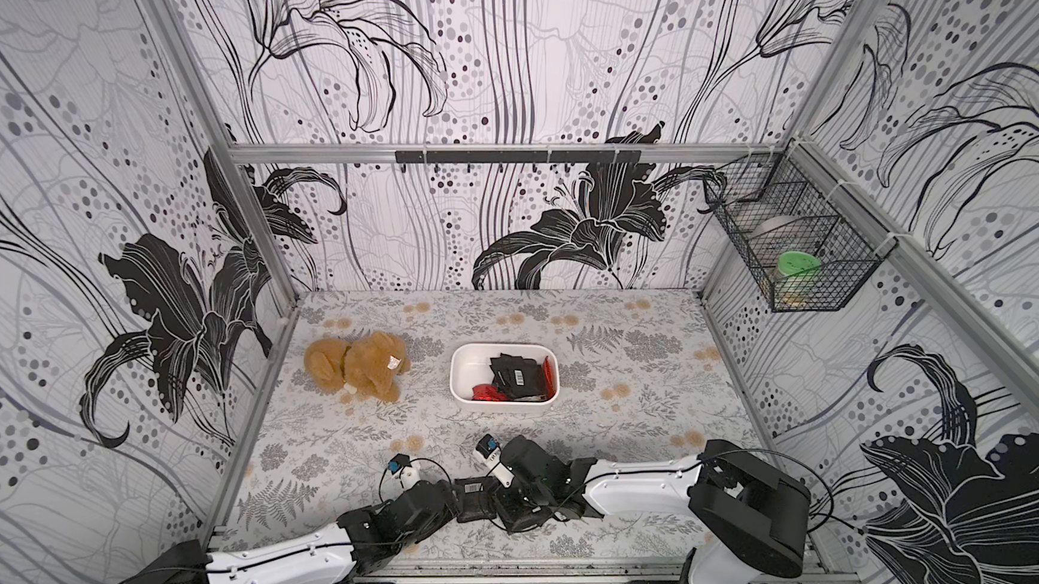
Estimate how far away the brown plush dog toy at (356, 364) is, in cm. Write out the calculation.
Edges: (350, 391), (362, 336)
True span ≈ 13.3 cm
Span in pixels = √((362 - 350)² + (391 - 336)²) = 56 px
Focal length ≈ 440 px
Depth = focal length · true span / span in pixels = 440 · 13.3 / 56 = 104.5 cm
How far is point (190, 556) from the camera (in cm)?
46.1
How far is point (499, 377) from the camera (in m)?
0.992
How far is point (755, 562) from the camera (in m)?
0.471
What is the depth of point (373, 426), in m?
0.980
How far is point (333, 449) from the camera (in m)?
0.947
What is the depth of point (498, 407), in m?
0.984
